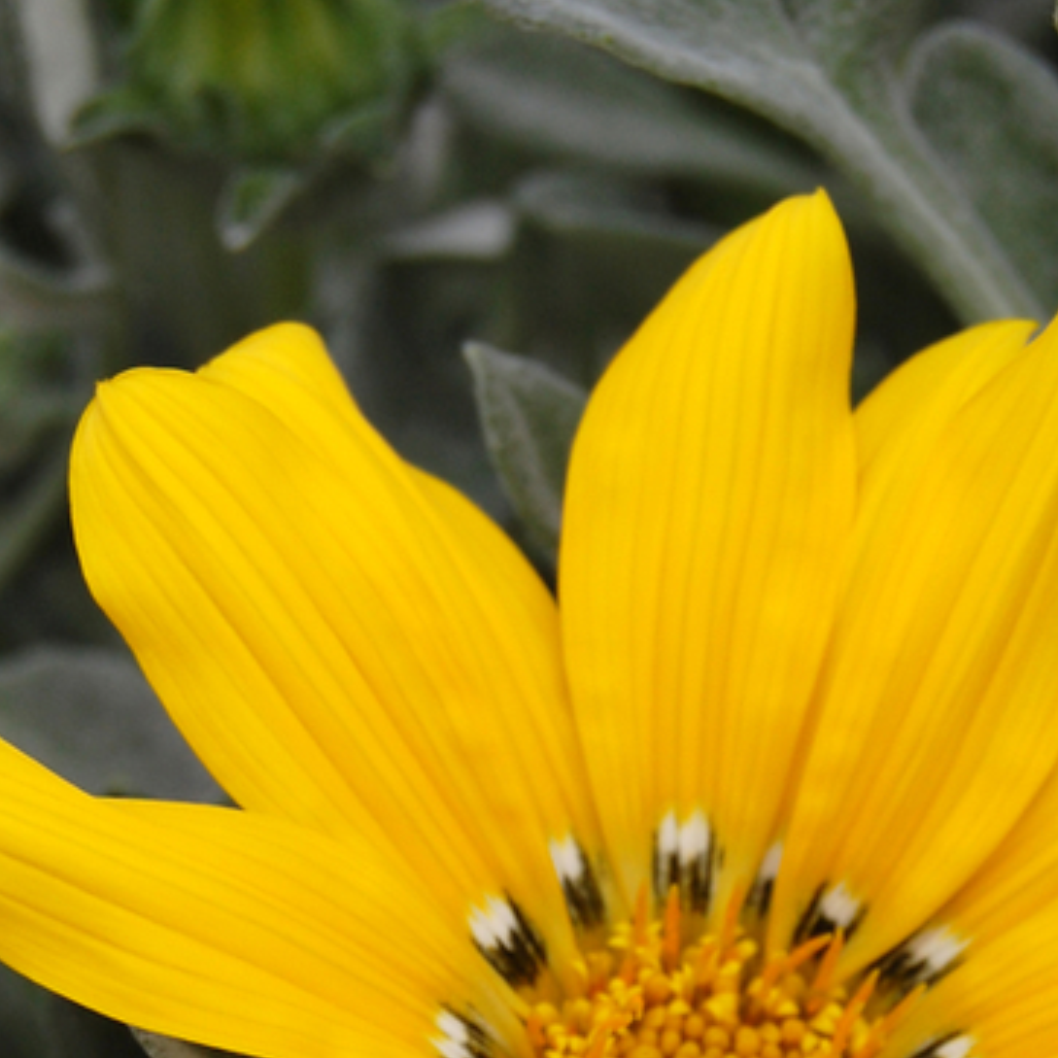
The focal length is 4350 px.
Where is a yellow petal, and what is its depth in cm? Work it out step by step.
Position in the image: (709, 543)
Endpoints: (631, 893), (765, 217)
Size in the image = √((765 - 631)² + (893 - 217)²) = 689 px
Real size ≈ 3.2 cm
Depth = focal length · real size / size in the image = 4350 · 3.2 / 689 = 20.2 cm
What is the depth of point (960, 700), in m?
0.205
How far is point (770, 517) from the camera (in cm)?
20.4
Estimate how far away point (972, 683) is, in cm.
20.5
